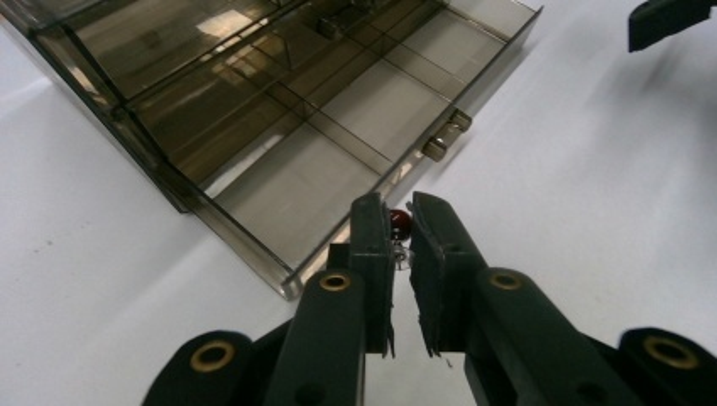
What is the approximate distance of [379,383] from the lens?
151 mm

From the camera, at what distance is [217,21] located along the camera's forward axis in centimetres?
13.5

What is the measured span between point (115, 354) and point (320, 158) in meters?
0.129

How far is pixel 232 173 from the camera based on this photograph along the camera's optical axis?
0.190m

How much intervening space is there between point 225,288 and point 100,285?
0.186ft

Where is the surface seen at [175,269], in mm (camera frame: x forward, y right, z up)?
(170, -86, -31)

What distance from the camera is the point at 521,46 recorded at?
9.89 inches

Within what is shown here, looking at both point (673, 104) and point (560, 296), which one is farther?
point (673, 104)

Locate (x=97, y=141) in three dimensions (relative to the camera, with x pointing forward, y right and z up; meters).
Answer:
(0.203, -0.146, 0.035)

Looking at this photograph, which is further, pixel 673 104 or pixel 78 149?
pixel 673 104

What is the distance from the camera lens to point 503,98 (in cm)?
22.8

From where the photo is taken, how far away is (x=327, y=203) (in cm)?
18.8

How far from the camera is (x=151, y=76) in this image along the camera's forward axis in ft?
0.415

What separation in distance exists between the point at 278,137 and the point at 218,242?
0.065 m

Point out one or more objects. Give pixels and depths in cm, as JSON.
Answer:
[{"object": "small red stud", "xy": [401, 222], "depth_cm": 9.0}]

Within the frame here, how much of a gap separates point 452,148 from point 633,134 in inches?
4.42

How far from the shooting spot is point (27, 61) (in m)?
0.230

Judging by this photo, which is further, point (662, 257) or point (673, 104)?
point (673, 104)
